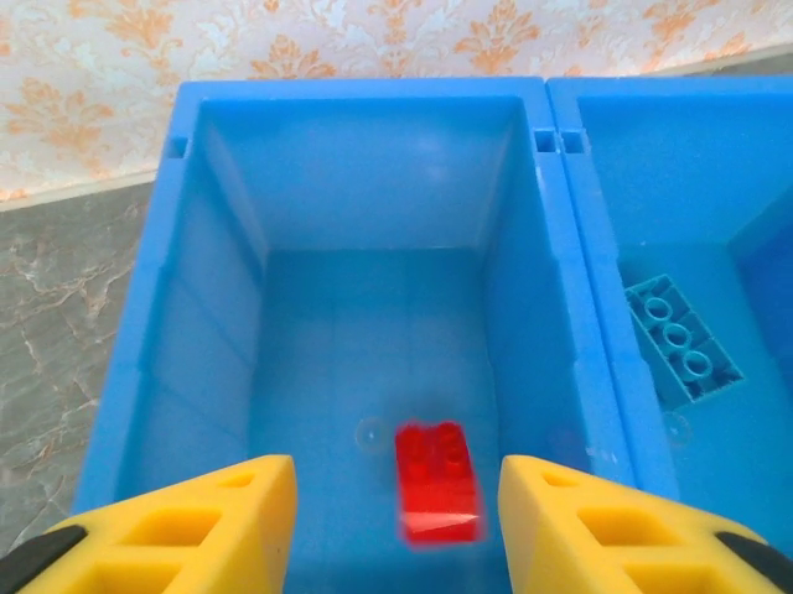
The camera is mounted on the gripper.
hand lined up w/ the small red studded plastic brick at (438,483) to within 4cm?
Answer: no
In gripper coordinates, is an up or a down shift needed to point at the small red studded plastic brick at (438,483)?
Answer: down
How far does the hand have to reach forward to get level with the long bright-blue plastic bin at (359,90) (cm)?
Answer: 14.5cm
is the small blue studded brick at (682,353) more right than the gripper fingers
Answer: yes
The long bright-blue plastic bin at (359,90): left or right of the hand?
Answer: left
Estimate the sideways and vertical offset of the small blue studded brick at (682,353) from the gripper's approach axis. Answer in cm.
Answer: right by 14.3cm and down by 5.9cm
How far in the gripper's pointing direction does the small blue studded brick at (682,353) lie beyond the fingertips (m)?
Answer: 0.140m
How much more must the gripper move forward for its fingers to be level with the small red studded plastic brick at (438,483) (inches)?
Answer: 3.3in
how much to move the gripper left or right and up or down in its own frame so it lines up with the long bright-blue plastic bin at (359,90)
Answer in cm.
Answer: left by 1.6cm and up by 6.2cm
